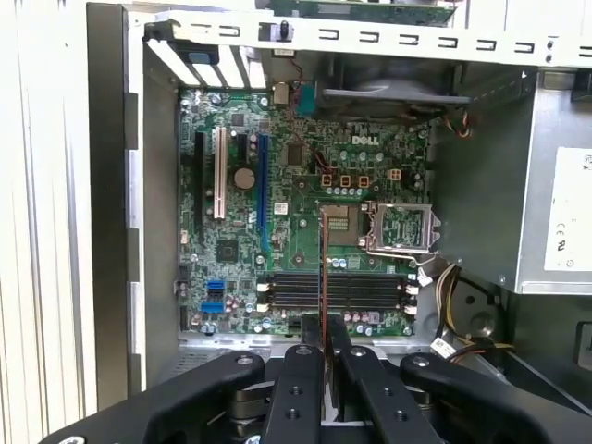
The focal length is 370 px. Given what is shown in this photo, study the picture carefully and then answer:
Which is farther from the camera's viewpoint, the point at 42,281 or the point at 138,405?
the point at 42,281

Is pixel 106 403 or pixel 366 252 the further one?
pixel 366 252

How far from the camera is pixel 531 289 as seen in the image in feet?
0.772

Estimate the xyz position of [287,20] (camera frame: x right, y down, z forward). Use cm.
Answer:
(-0.5, -11.0, 19.5)

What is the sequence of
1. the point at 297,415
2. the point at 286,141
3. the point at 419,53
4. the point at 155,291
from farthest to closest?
the point at 286,141 > the point at 155,291 > the point at 419,53 > the point at 297,415

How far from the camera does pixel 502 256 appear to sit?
0.816 ft

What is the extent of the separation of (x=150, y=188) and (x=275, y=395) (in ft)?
0.802

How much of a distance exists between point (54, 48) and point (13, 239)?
7.78 inches

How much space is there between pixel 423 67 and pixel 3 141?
0.398 m

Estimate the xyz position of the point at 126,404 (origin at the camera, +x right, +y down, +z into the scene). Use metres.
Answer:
(-0.040, 0.042, 0.085)

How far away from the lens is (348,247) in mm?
372

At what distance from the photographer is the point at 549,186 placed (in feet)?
0.748

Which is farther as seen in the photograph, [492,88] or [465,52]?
[492,88]

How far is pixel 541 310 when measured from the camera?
33.9 cm

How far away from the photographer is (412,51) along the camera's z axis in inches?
7.88

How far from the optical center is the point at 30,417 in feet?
1.307

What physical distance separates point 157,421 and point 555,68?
263 mm

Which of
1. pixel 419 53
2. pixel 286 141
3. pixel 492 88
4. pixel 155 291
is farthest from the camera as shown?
pixel 286 141

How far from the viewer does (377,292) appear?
1.227 ft

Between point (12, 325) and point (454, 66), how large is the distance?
48.0 cm

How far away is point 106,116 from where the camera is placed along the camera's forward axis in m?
0.197

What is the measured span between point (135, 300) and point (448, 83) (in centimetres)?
23.0

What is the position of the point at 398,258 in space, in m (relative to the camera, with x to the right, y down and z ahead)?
(0.104, 0.033, 0.374)
